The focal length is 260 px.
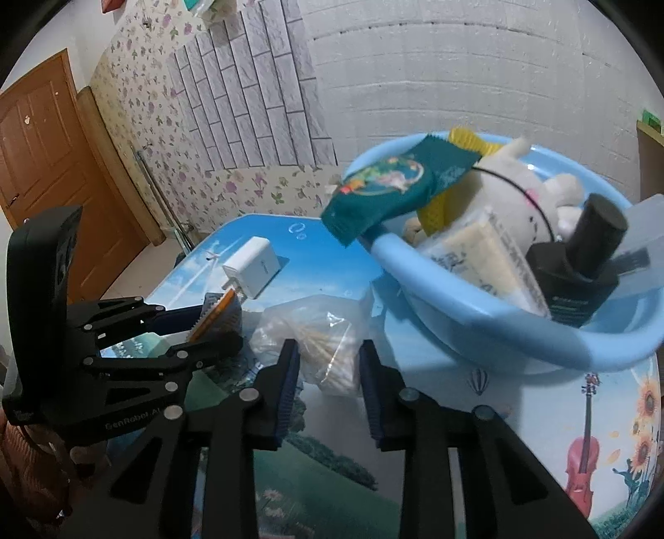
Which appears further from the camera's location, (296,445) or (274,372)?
(296,445)

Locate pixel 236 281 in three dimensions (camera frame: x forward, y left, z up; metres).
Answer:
(0.214, 0.081, -0.001)

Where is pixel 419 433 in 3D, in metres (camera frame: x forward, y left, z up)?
(0.057, -0.025, -0.042)

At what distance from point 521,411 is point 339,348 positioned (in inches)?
4.92

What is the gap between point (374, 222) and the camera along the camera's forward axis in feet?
0.301

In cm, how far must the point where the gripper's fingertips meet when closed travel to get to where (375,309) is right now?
7.3

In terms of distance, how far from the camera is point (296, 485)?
0.110 m

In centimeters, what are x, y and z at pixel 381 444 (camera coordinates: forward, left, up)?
(6.4, -1.6, -4.9)

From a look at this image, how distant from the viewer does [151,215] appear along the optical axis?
1.534 meters

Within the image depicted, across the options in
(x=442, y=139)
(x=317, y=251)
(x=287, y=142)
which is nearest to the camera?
(x=442, y=139)

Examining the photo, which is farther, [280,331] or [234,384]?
[234,384]

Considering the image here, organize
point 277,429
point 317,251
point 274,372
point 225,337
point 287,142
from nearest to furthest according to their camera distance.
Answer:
point 277,429 < point 274,372 < point 225,337 < point 317,251 < point 287,142

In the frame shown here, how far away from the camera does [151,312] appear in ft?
0.483

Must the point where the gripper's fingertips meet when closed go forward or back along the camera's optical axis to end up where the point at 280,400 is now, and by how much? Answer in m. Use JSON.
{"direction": "back", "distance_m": 0.053}

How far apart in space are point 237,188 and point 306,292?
91.9 cm

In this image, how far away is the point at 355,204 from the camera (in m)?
0.101

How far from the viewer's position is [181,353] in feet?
0.407

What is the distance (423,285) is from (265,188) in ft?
3.087

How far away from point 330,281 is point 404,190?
13.8 centimetres

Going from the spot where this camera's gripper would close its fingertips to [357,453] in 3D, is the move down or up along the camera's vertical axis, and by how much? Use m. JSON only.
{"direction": "down", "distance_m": 0.062}

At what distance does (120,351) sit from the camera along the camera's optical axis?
8.26 inches

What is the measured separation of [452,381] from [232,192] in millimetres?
1089

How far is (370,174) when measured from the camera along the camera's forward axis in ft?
0.374

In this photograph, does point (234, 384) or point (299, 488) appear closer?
point (299, 488)

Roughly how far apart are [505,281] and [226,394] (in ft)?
0.595

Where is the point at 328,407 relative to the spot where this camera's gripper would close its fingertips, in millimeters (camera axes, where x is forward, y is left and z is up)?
(15, 1, -43)

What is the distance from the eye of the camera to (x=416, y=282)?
0.081 meters
